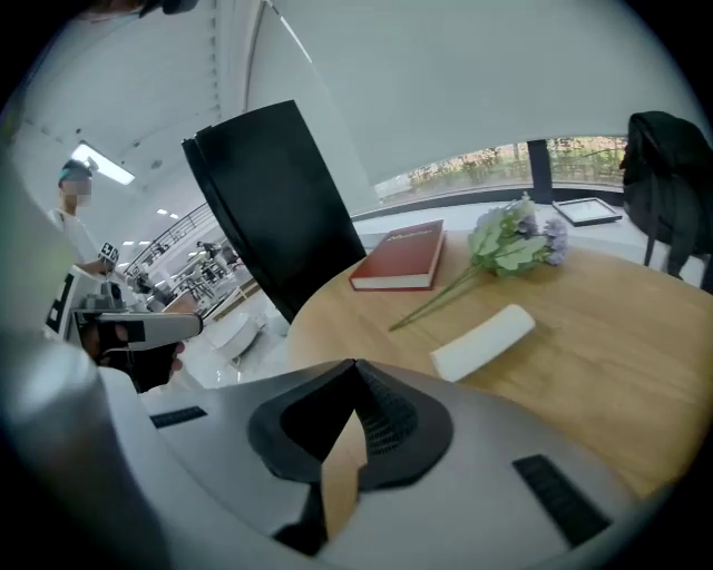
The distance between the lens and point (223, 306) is 1.024 meters.
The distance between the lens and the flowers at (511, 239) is 0.180 meters.
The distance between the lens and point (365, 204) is 1.105 meters.
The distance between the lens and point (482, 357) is 0.119 meters.
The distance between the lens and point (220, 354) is 1.055 meters.
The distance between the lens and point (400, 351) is 0.198 meters.
